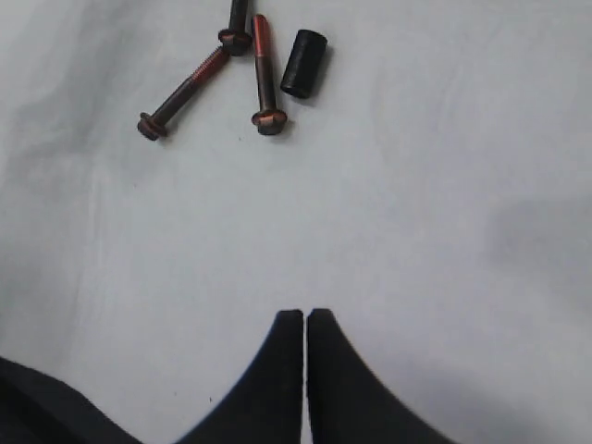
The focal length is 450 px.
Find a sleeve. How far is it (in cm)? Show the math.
Pixel: (305, 63)
Opposite edges: (293, 96), (315, 31)
Apparent size = √((315 − 293)² + (96 − 31)²) = 69 px
Physical size ≈ 3.2 cm
Distance = focal length × physical size / apparent size = 450 × 3.2 / 69 = 20.9 cm
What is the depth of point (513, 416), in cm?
18.9
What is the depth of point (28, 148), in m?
0.299
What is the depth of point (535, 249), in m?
0.193
